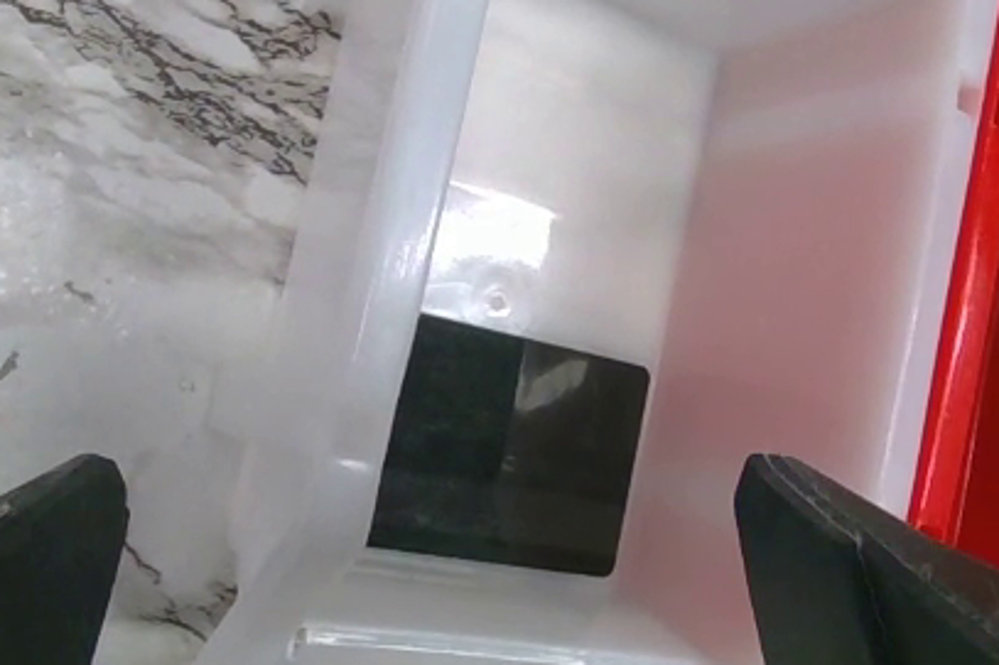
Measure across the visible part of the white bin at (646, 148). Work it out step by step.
Real span ≈ 13.0 cm
Edge pixels: (309, 198), (939, 312)
Span in pixels = √((939 - 309)² + (312 - 198)²) = 640 px
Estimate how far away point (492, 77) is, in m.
0.250
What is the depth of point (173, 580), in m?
0.222
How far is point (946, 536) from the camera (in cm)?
21.4
